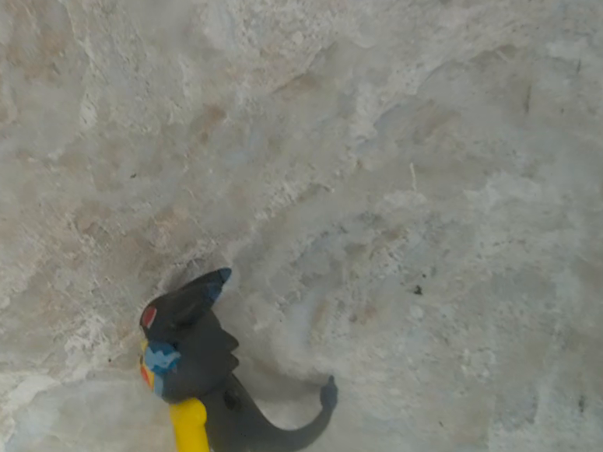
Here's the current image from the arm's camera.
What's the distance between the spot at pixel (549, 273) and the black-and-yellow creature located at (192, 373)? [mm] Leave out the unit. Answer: 166
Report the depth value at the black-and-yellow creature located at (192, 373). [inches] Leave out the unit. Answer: 7.0
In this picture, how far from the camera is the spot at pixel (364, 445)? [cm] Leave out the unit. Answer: 23.7
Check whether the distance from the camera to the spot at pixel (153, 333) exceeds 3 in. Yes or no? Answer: yes
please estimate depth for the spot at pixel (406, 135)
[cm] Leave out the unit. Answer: 24.9
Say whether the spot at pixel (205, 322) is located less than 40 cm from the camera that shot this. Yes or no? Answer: yes
